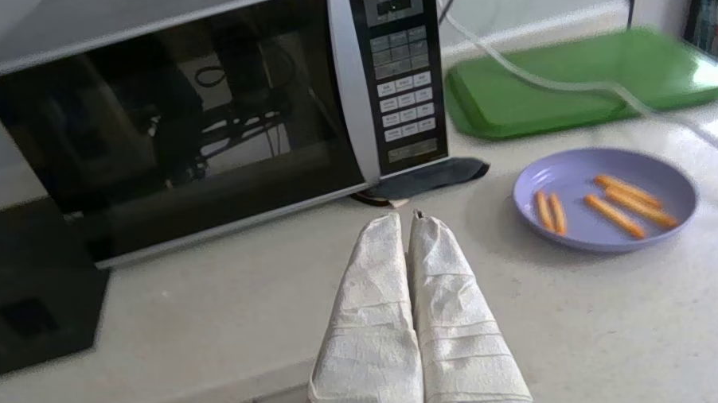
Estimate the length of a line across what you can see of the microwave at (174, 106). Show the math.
Physical span ≈ 48.1 cm
Edges: (18, 148), (438, 36)
Span in the image = √((438 − 18)² + (148 − 36)²) = 435 px
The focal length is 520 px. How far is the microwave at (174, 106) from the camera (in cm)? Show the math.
Depth = focal length × physical span ÷ span in the image = 520 × 48.1 ÷ 435 = 57.5 cm
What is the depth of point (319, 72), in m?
0.58
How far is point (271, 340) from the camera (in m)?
0.55
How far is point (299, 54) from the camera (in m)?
0.56
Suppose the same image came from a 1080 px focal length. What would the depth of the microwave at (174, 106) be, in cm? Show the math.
Depth = focal length × physical span ÷ span in the image = 1080 × 48.1 ÷ 435 = 119.4 cm
